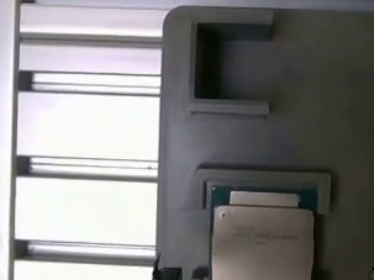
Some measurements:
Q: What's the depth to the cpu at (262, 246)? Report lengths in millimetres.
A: 202 millimetres.
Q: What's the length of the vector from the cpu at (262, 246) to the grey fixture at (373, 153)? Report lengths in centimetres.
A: 6.4 centimetres.
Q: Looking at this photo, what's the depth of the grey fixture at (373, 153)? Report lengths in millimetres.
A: 209 millimetres.
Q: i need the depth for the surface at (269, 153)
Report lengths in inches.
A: 8.5 inches.
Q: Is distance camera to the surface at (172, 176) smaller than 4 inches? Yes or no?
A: No.
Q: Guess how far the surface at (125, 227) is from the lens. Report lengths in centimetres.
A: 23.2 centimetres.
